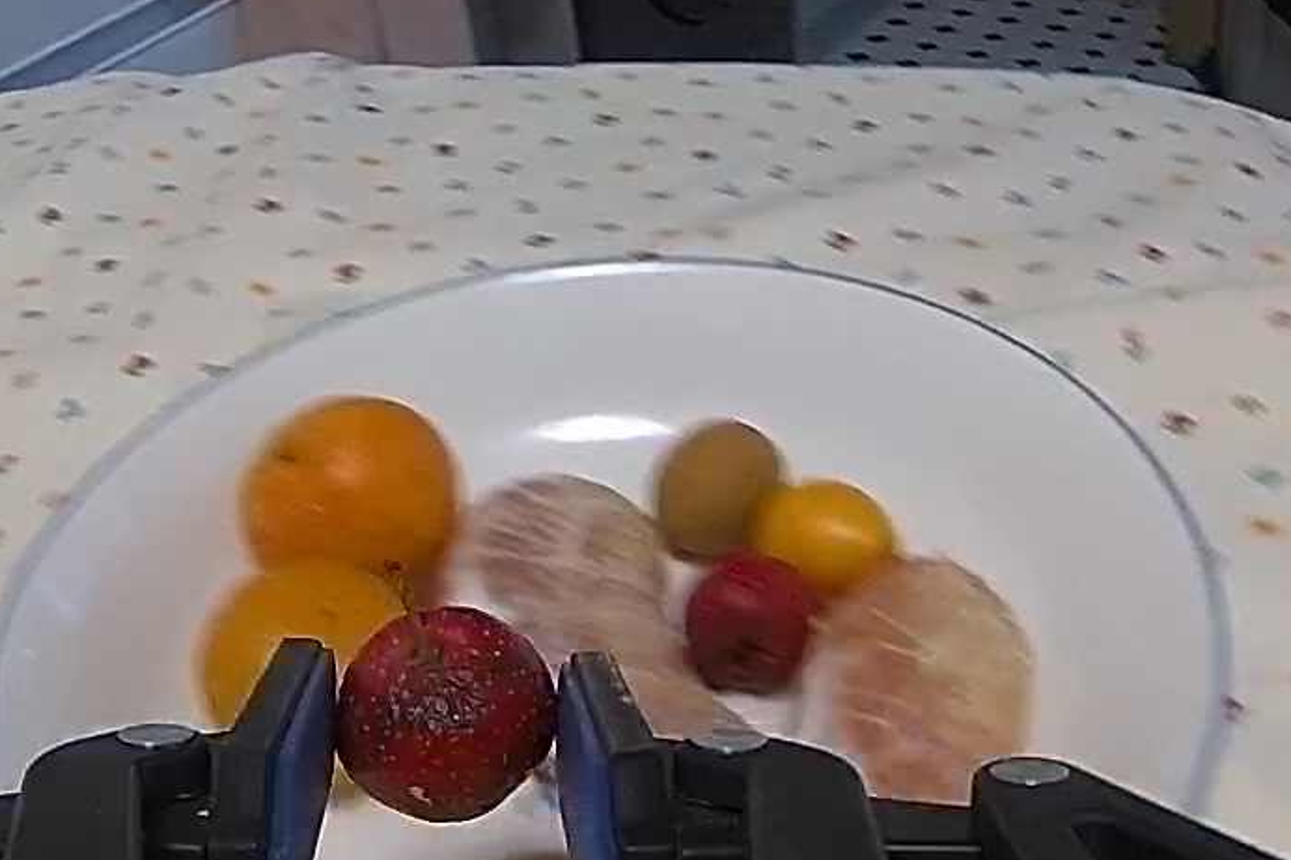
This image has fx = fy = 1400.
If this photo is mirrored horizontally, which side of the small red fruit at pixel [750, 607] will the orange at pixel [357, 480] be on, left or right?
right

If I add a logo on one half, which half keeps it off the orange at pixel [357, 480], right or left?
right

